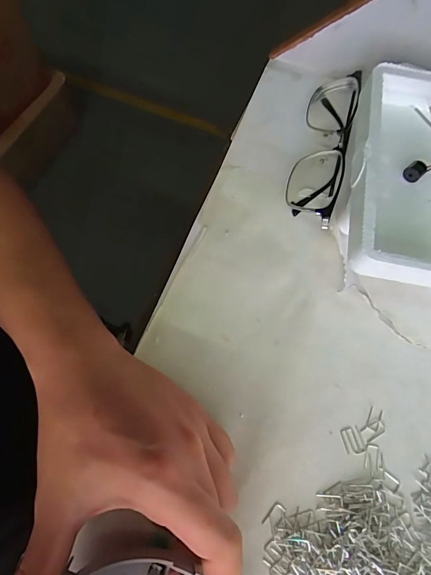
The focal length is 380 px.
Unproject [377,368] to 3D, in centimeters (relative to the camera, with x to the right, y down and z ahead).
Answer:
(11.3, 5.7, 26.6)

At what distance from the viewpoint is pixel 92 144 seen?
4.044ft

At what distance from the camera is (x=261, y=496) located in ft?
0.758

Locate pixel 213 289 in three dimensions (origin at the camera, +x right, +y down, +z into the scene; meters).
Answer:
(-0.001, 0.002, 0.279)

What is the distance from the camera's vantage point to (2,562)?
0.300 m

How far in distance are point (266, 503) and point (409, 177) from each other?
237mm

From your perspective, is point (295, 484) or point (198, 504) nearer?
point (198, 504)

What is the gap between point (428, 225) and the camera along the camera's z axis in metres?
0.258

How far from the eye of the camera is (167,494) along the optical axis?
6.59 inches

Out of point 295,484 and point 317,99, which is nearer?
point 295,484

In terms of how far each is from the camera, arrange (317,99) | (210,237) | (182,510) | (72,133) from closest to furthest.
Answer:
(182,510) → (210,237) → (317,99) → (72,133)

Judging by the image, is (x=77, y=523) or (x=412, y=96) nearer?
(x=77, y=523)

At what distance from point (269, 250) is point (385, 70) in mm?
150

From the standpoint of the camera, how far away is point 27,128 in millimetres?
1209

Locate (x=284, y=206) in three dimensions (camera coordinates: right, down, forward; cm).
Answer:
(5.5, -6.4, 30.8)

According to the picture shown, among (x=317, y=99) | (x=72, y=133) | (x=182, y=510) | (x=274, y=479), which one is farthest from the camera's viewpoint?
(x=72, y=133)

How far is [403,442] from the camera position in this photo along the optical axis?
0.249 metres

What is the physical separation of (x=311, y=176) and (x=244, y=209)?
2.51 inches

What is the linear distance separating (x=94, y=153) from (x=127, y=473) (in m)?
1.246

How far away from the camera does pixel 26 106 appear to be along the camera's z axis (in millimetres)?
1182

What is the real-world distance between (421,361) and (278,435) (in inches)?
4.56

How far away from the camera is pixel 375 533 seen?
222 millimetres

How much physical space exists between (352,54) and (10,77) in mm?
1139
